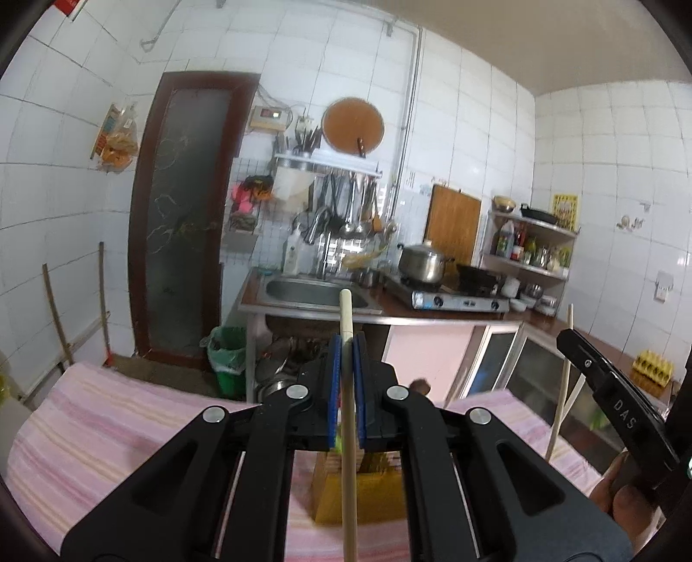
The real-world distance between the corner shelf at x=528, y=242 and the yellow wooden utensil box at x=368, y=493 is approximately 81.8 in.
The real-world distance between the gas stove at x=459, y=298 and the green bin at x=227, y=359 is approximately 45.8 in.
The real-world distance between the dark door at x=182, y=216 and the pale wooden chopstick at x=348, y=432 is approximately 61.8 in.
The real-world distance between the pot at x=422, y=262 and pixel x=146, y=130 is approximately 69.1 in.
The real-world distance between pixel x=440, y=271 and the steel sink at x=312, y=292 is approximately 25.2 in.
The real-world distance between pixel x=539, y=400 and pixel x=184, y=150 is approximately 98.3 in.
